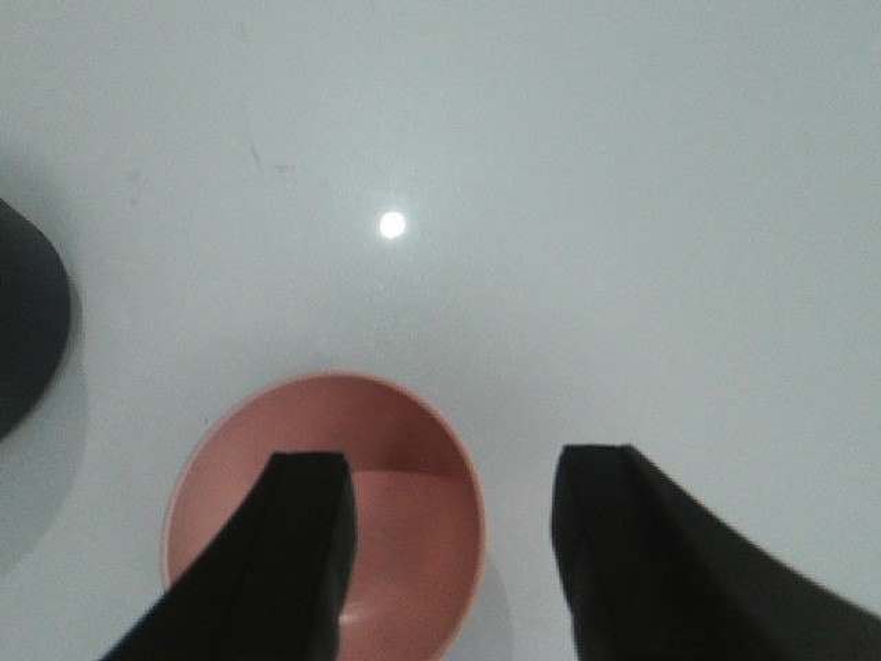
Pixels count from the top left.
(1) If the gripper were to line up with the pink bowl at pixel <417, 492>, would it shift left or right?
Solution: left
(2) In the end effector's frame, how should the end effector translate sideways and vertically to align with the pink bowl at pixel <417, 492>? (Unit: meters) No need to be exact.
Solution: left 0.01, then down 0.12
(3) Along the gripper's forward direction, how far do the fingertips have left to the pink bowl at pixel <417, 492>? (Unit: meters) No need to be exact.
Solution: 0.17
